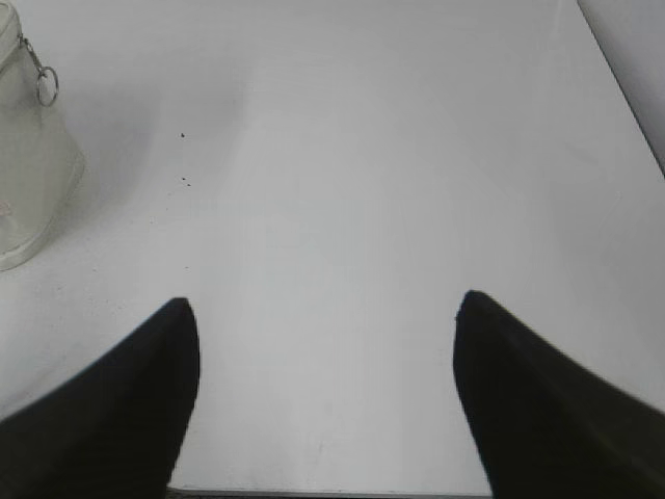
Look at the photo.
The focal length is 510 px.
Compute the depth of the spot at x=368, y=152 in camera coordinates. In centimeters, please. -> 45.6
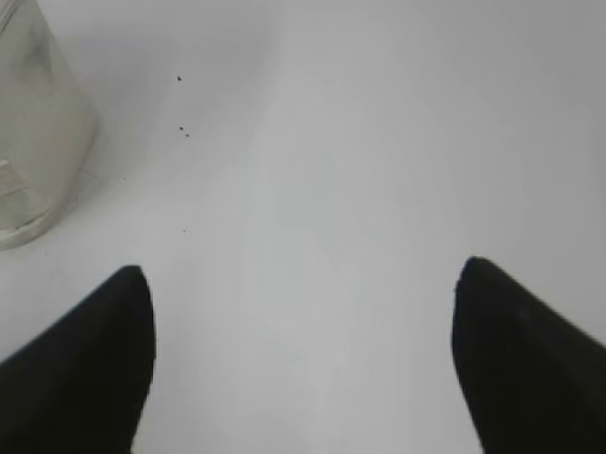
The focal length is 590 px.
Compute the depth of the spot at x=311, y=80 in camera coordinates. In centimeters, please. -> 46.1
